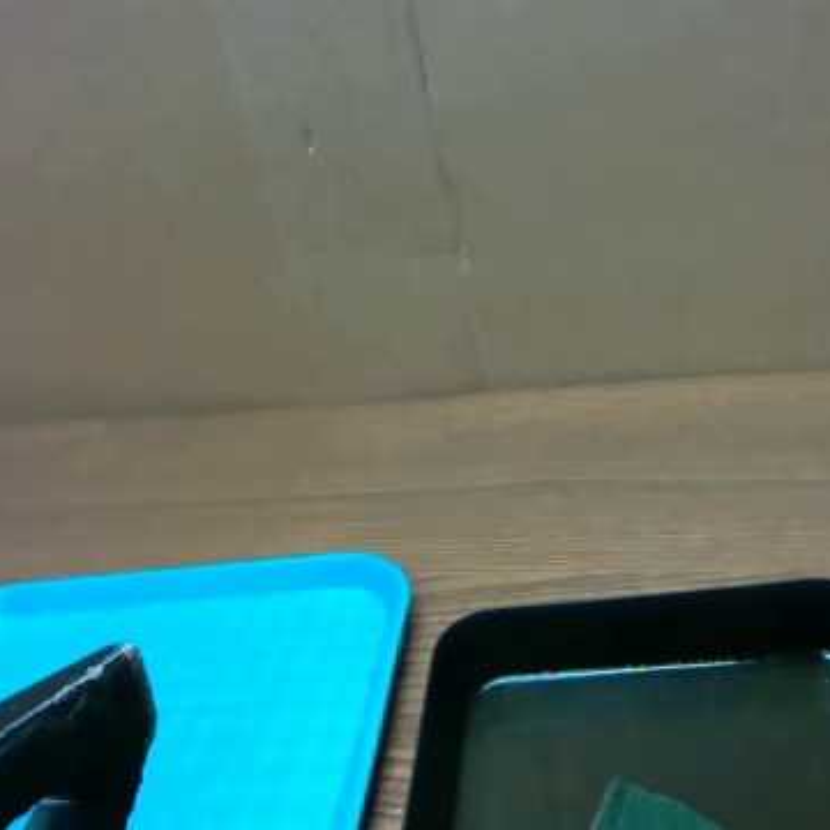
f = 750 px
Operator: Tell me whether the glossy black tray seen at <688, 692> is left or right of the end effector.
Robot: right
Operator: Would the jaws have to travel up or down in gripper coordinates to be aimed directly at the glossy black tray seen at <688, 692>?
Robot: down
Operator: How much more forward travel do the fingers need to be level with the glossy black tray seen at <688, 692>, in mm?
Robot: 167
